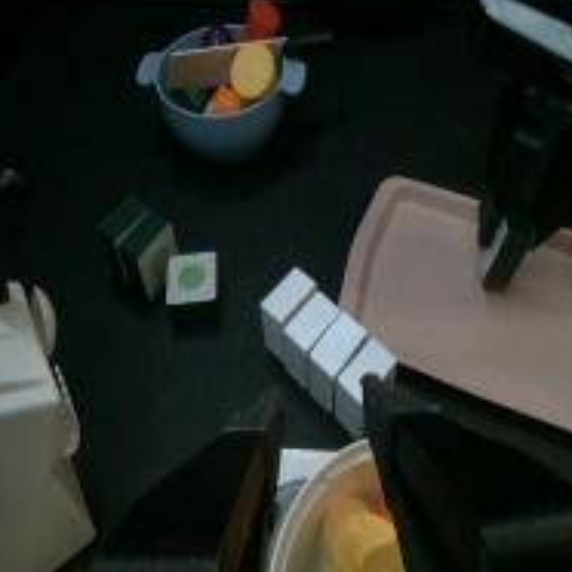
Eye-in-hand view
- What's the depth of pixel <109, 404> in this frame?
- Approximately 36.8 cm.
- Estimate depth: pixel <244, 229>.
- Maybe 45.1 cm.
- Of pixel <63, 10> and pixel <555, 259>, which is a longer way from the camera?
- Pixel <63, 10> is further away.
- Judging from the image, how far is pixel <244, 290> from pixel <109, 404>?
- 12.7 cm or so.
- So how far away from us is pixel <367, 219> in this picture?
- About 43.4 cm from the camera.
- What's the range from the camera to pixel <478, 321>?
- About 38.7 cm.
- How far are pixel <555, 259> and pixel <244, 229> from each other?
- Looks like 28.1 cm.
